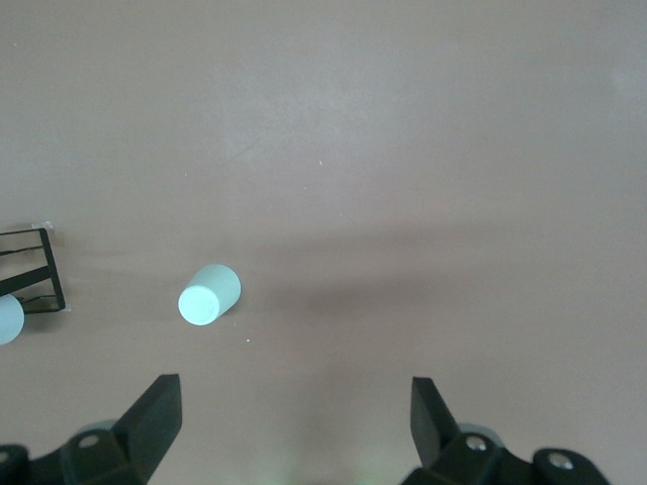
How far back from the lens is point 28,391? Reply in plain English.
Point 28,391 is at a depth of 0.645 m.
Straight-line distance, point 481,62 to point 590,318? Reply in plain English.
Point 590,318 lies at a distance from point 481,62 of about 0.423 m.
Depth reading at point 180,93? Reply in plain English.
The camera is separated from point 180,93 by 0.547 m.
What's the spatial distance between point 624,203 and point 28,391? Reply in plain English.
The real-world distance between point 624,203 and point 28,391 is approximately 0.983 m.
Camera distance of point 624,203? Reply in plain English.
The picture puts point 624,203 at a depth of 0.568 m.
How far is point 369,23 located from point 421,369? Reply in plain English.
The real-world distance between point 369,23 and point 421,369 is approximately 0.518 m.
